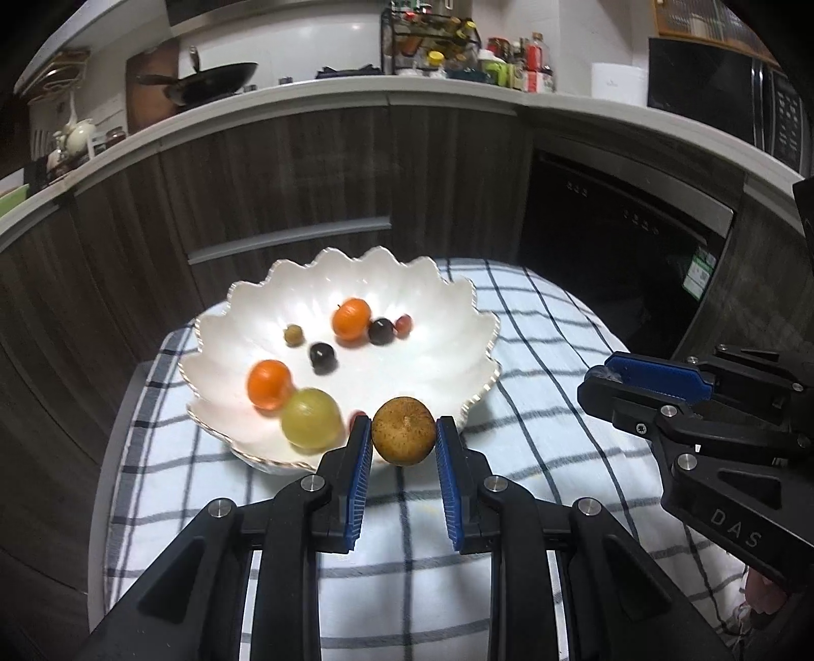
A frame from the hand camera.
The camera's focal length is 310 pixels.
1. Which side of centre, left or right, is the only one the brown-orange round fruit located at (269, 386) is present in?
Left
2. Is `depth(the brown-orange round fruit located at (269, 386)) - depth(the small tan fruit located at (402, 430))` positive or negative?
Positive
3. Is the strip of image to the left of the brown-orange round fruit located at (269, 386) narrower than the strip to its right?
Yes
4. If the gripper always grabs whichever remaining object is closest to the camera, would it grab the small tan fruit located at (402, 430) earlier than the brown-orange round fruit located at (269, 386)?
Yes
